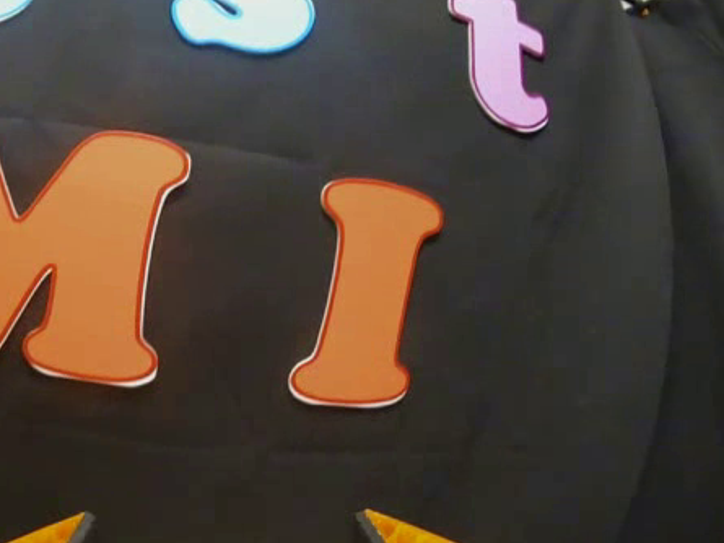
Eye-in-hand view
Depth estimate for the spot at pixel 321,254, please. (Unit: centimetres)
61.2 cm
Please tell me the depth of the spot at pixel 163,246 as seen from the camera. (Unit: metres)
0.531 m
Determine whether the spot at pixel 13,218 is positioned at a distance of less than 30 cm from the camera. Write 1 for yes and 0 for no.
0
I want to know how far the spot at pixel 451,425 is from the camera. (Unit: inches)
27.1 in
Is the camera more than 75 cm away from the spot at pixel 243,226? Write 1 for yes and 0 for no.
0
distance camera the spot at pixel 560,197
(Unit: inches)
31.5 in
